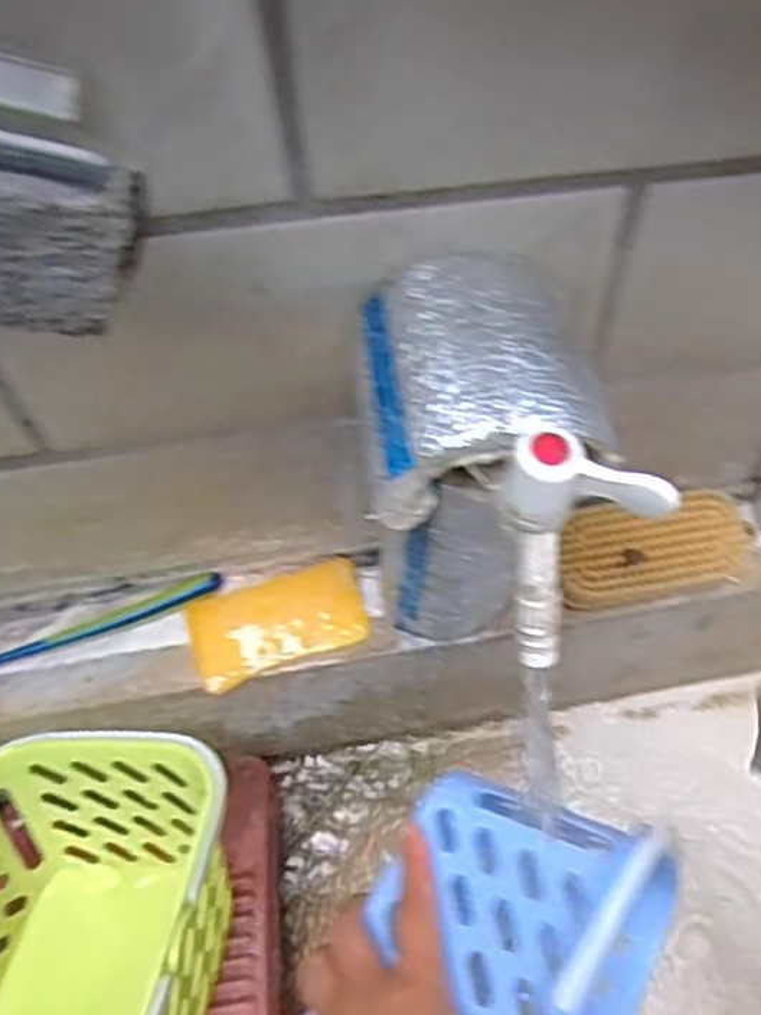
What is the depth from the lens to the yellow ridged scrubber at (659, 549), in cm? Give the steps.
Edge pixels: (561, 563), (751, 533)
True size across the view ≈ 11.8 cm
Size in the image = √((751 − 561)² + (563 − 533)²) = 192 px
Focal length ≈ 910 px
Depth = focal length × true size ÷ size in the image = 910 × 11.8 ÷ 192 = 55.9 cm
